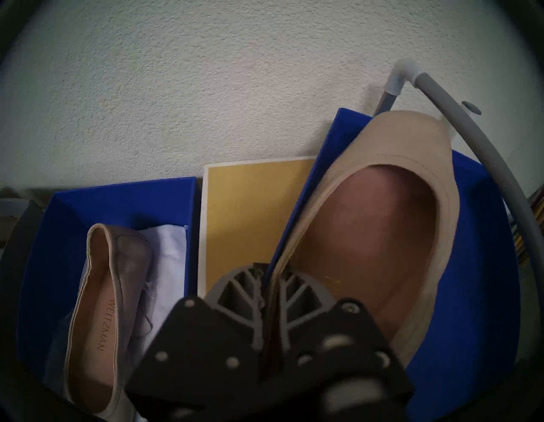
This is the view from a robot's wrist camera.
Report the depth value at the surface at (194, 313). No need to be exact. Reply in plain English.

Looks like 71 mm.

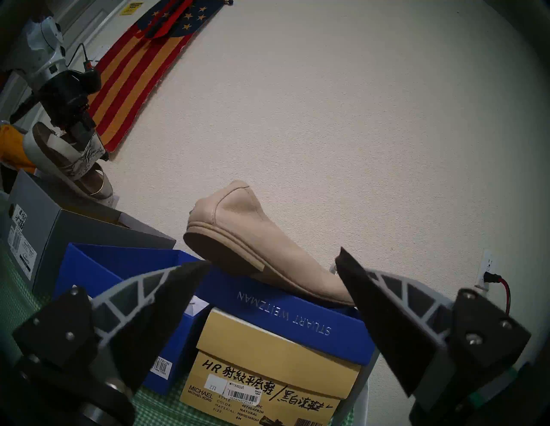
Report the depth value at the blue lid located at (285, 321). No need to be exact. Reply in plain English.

Looks like 160 mm.

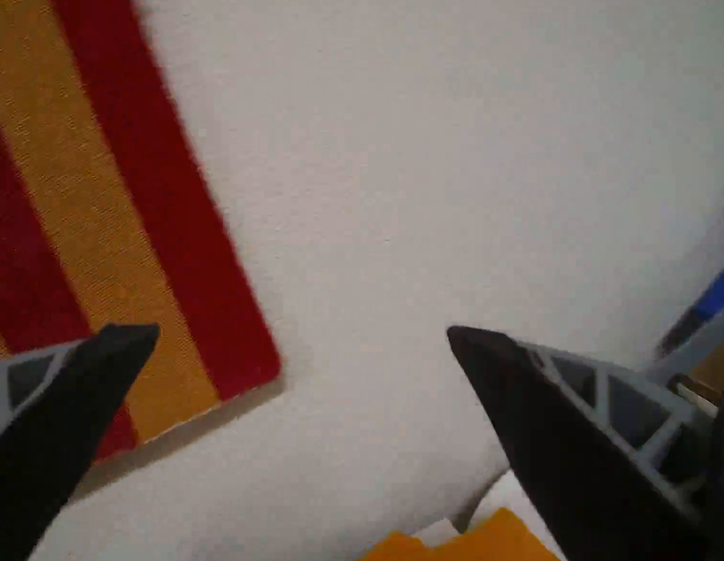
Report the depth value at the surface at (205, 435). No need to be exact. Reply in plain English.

Looks like 296 mm.

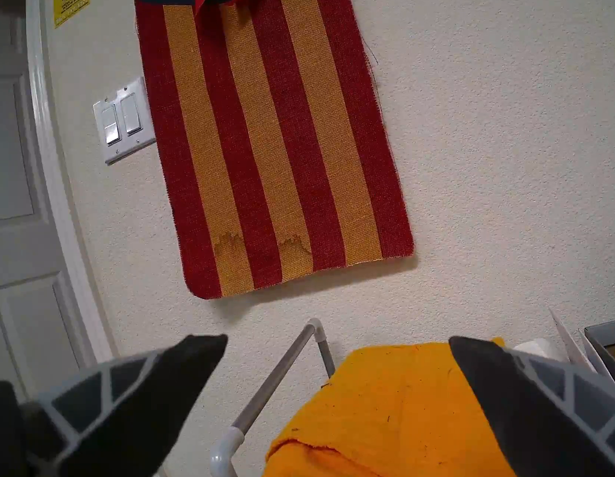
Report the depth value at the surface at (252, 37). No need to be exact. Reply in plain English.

Looks like 514 mm.

